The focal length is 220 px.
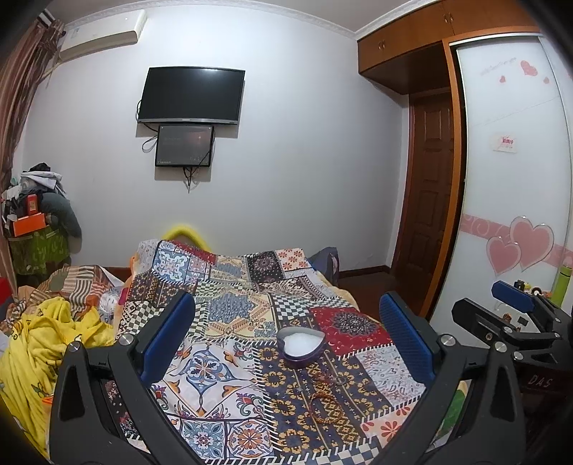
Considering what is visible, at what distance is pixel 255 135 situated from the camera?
149.8cm

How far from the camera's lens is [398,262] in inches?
84.15

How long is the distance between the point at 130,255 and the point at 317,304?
4.888 ft

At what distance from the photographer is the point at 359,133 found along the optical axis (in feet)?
5.906

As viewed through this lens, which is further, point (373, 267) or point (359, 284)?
point (373, 267)

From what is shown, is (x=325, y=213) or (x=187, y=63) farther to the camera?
(x=325, y=213)

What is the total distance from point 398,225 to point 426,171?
659mm

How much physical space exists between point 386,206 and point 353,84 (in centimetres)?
127.1

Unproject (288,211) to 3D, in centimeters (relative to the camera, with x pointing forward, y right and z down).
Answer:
(173.8, 0.4, -14.8)

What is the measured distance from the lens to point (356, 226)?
79.90 inches

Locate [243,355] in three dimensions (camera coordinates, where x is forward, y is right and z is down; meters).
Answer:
(0.381, -0.087, 0.247)

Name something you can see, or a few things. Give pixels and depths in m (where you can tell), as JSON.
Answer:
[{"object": "purple heart-shaped box", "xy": [300, 346], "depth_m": 0.397}, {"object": "patchwork bedspread", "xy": [222, 311], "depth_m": 0.510}, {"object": "door", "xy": [426, 200], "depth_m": 1.783}, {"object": "red cord bracelet", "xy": [322, 404]}, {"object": "TV", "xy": [192, 95], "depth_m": 1.195}]

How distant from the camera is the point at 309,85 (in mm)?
1525

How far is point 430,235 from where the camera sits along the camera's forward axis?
1.740 m

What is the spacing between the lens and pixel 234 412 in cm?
22.2

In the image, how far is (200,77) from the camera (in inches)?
46.21

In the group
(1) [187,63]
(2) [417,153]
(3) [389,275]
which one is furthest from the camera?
(3) [389,275]

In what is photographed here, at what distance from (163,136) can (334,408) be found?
5.219ft
